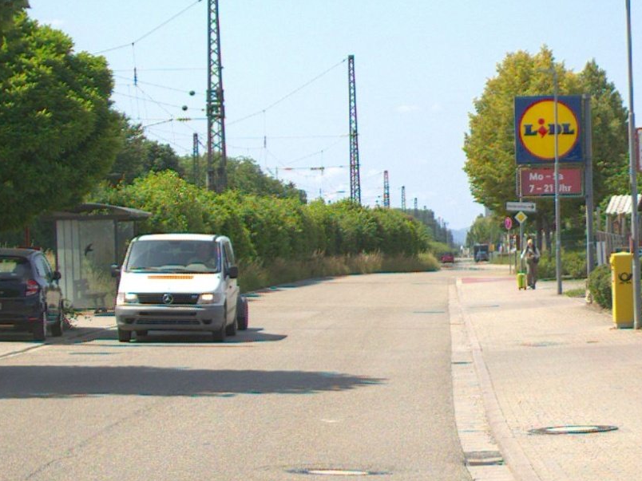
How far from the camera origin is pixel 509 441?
23.2m

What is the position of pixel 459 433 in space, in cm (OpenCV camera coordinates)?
(123, 170, 2421)

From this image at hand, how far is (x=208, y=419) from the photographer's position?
84.7 feet

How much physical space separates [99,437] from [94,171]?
89.9 ft

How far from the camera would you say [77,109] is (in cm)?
4966

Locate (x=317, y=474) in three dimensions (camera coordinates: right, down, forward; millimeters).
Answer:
(-24, 1697, 19949)

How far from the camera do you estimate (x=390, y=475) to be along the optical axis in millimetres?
19908

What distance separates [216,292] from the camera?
4705cm

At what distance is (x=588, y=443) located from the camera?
72.0 feet

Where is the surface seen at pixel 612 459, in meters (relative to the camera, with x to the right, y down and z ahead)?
(2.16, 1.62, 20.23)

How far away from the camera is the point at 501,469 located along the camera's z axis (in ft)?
66.0

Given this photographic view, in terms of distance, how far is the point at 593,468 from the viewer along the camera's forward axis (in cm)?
1953

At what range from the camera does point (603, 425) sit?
79.6 feet
